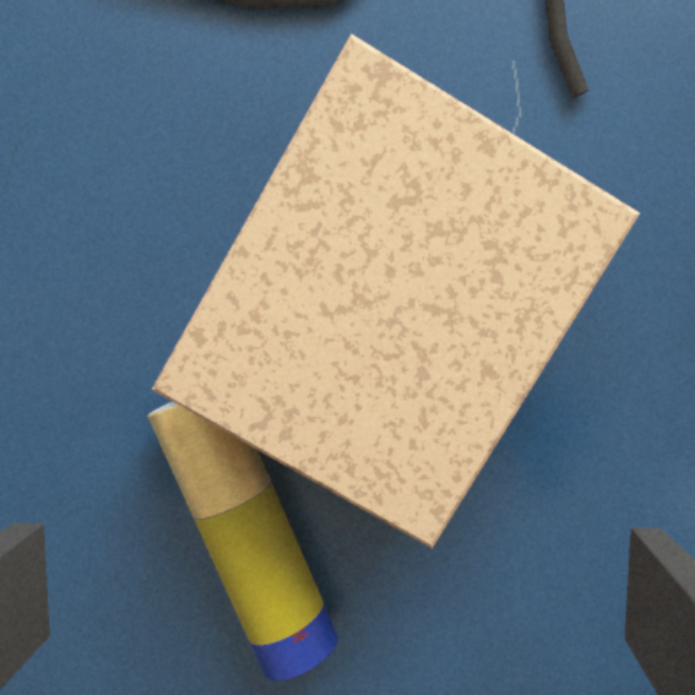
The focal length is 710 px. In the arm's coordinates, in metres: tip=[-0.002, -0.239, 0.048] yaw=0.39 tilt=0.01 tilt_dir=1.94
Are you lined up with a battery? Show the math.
Battery: at (248, 542)
Where the gripper would land: (352, 506)
Gap right in the picture ~ -0.021 m
Gap up in the picture ~ -0.001 m
Picture right, in the arm's axes = (cos(yaw), sin(yaw)) = (cos(0.39), sin(0.39)) = (0.925, 0.380)
Picture up, in the arm's axes = (-sin(yaw), cos(yaw)) = (-0.380, 0.925)
Move = gap right * picture right + gap up * picture up = -0.021 * (0.925, 0.380) + (-0.001) * (-0.380, 0.925) = (-0.019, -0.009) m
New position = tip + move = (-0.002, -0.239) + (-0.019, -0.009) = (-0.021, -0.248) m
Length of the move = sqrt((-0.019)**2 + (-0.009)**2) = 0.021 m
Lined up (within 0.02 m)? 0.021 >= 0.02, so no
